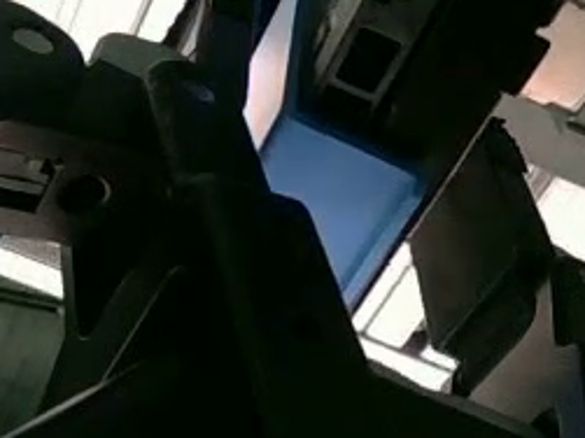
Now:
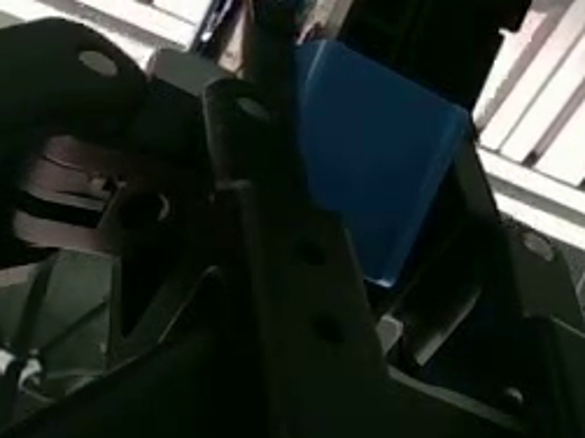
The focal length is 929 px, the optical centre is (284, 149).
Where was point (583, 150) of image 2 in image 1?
out of view
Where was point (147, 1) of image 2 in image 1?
hidden
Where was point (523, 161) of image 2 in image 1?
out of view
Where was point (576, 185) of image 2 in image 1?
out of view
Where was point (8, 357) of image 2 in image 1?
out of view
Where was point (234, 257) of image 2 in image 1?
on the gripper
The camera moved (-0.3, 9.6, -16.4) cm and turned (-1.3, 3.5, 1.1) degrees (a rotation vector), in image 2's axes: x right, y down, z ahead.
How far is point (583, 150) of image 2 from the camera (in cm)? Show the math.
Same point in image 1: out of view, so can't triangulate
Depth by eye ≈ 54.0 cm
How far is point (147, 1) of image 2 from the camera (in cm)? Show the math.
Same point in image 1: hidden, so can't triangulate
Depth by eye ≈ 48.7 cm
